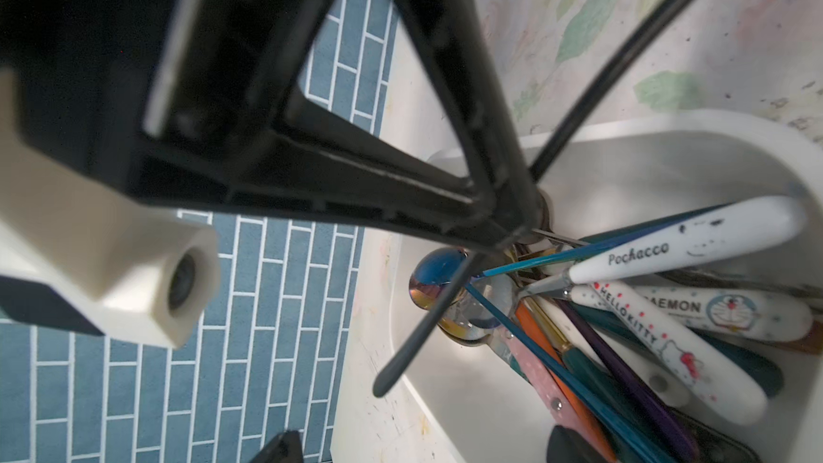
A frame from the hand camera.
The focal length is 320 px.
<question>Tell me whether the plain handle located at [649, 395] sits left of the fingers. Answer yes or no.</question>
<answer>No.</answer>
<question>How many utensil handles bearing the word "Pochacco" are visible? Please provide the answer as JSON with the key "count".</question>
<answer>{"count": 1}</answer>
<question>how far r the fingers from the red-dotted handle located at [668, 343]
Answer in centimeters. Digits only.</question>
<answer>9.0</answer>
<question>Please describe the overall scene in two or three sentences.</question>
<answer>A white plastic container holding an assortment of colourful utensils, some with printed cartoon designs, rests on a pale, patterned surface. A wall or panel of blue rectangular tiles with light grout lines is visible on the left. Dark and white parts of a mechanical device extend across the upper left of the view.</answer>
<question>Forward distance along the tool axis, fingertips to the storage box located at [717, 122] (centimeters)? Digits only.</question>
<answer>3.3</answer>
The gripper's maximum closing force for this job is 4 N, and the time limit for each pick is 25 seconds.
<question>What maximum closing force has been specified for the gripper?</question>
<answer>The specified maximum closing force is 4 N.</answer>
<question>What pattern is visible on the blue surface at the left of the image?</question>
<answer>The blue surface displays a brick-like pattern of rectangular tiles separated by light lines.</answer>
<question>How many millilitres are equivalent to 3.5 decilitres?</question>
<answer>350 millilitres</answer>
